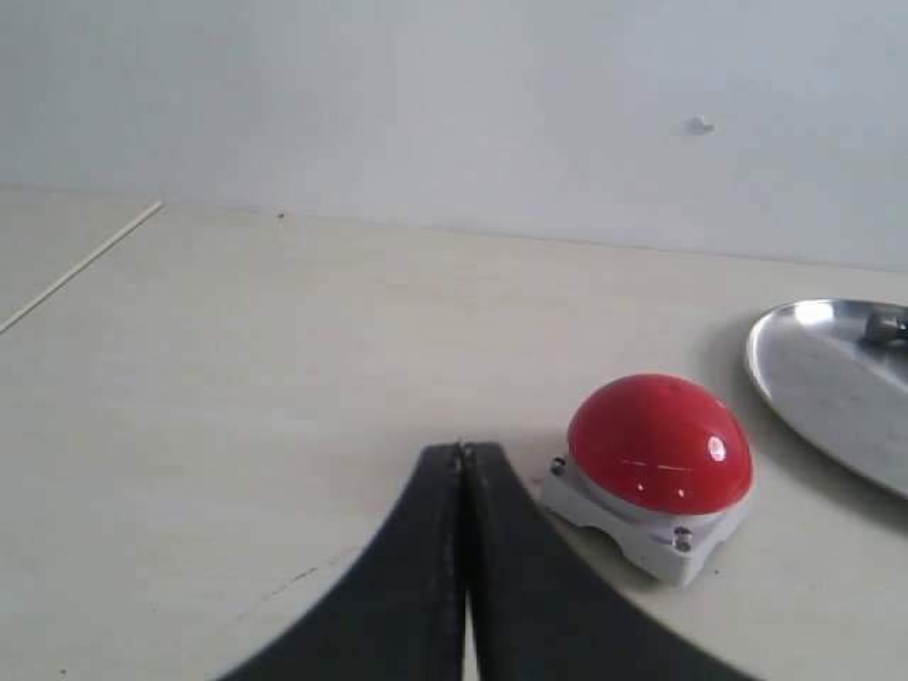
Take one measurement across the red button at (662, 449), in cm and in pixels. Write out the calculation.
Actual size ≈ 6.7 cm
Edges: (635, 504), (695, 385)
Size in pixels = sqrt((695 - 635)^2 + (504 - 385)^2) = 133 px
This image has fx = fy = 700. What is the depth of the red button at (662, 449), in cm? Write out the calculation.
Depth = focal length * actual size / size in pixels = 700 * 6.7 / 133 = 35.3 cm
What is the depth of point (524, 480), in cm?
40.4
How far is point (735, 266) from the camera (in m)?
0.68
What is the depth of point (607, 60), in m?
0.60
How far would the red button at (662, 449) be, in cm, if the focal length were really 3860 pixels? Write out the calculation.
Depth = focal length * actual size / size in pixels = 3860 * 6.7 / 133 = 194.5 cm
